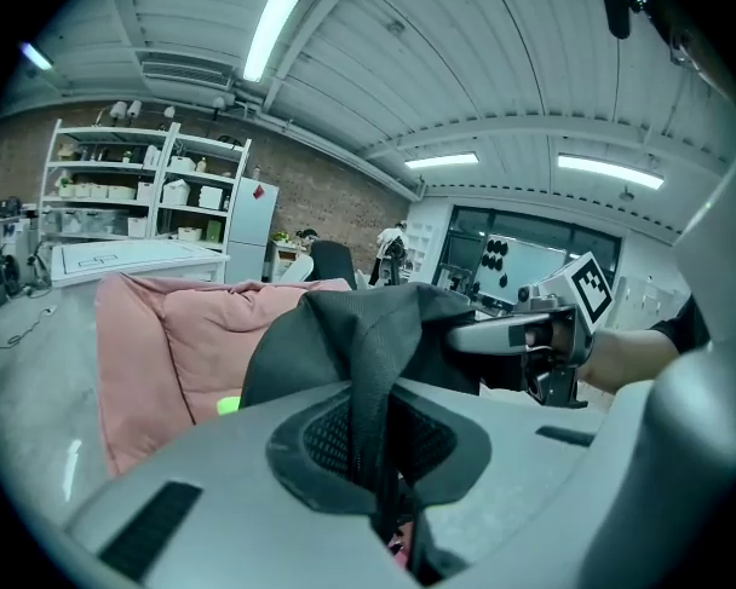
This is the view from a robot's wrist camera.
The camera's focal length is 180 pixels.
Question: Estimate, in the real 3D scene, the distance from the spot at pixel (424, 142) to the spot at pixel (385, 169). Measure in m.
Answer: 1.674

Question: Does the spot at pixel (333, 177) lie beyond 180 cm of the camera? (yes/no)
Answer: Yes

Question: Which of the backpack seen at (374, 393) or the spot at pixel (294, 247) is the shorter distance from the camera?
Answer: backpack seen at (374, 393)

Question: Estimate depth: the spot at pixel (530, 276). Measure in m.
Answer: 2.918

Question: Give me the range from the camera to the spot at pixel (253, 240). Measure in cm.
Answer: 223.4

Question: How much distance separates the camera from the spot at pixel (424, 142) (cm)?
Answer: 216.8

